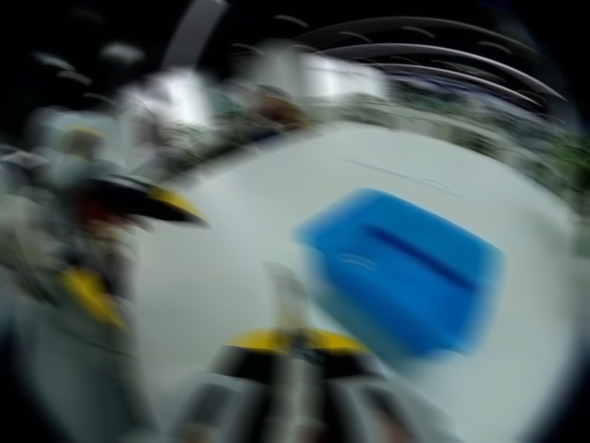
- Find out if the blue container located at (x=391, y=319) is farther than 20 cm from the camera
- No
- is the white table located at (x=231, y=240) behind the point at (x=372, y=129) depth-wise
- No
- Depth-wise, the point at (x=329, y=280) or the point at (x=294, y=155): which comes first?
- The point at (x=329, y=280)
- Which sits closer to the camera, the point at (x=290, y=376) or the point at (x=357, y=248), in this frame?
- The point at (x=290, y=376)
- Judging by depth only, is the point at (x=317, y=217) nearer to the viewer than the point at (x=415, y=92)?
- Yes
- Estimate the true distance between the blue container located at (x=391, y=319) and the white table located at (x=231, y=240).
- 23.6 cm
